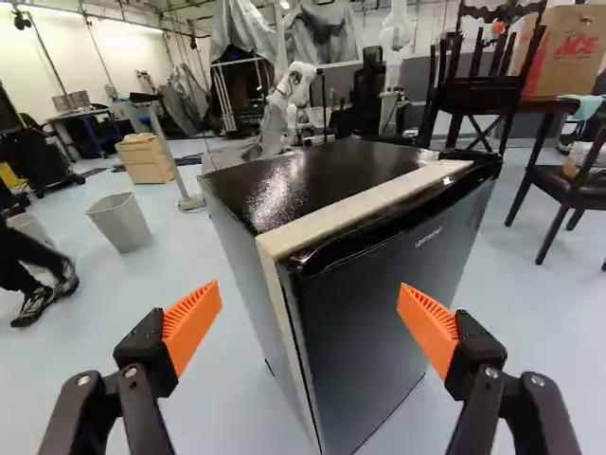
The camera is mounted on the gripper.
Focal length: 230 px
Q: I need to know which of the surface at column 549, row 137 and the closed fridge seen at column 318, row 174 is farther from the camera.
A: I'd go with the surface at column 549, row 137.
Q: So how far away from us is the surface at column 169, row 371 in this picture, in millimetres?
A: Around 115 mm.
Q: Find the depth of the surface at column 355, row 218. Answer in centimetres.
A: 29 cm, roughly.
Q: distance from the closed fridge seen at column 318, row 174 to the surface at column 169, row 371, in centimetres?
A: Approximately 38 cm.
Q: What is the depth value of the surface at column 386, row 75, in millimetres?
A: Roughly 1687 mm.
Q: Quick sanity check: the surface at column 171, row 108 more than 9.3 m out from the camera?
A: no
